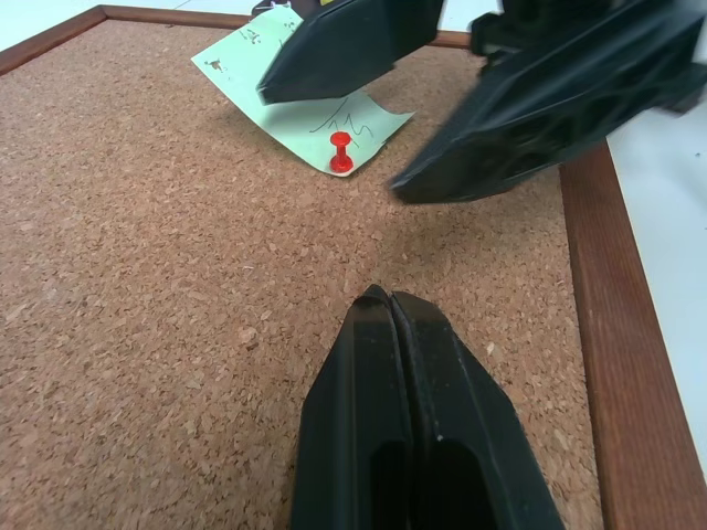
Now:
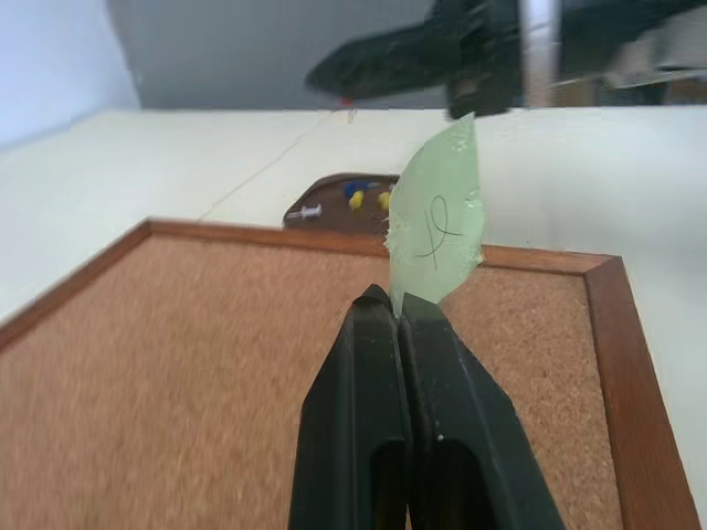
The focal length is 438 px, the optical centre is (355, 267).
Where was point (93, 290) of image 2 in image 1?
[51, 56]
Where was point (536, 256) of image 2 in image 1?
hidden
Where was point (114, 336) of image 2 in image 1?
[85, 87]
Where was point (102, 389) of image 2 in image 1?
[82, 120]
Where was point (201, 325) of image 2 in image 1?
[178, 80]
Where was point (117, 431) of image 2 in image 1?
[107, 145]
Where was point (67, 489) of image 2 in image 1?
[66, 180]
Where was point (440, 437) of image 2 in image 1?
on the gripper
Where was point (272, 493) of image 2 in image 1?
[266, 177]
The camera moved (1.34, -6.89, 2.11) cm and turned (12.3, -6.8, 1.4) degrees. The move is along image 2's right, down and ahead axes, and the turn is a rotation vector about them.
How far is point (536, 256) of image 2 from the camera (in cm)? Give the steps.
Same point in image 1: hidden, so can't triangulate
Depth ~ 22.3 cm
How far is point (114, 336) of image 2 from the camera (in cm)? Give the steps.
Same point in image 1: (85, 87)
Lens distortion: small
With the camera's turn undone = (85, 87) rotated by (-12.3, 6.8, -1.4) degrees = (162, 202)
Parallax in y = 202 - 336 = -134 px
Pixels from centre = 202 - 267 = -65 px
Depth = (focal length * move down - pixels from centre * move ahead) / parallax = (438 * (-6.89) - (-65) * 2.11) / (-134) = (-3017.82 - (-137.15)) / (-134) = -2880.67 / (-134) = 21.5 cm
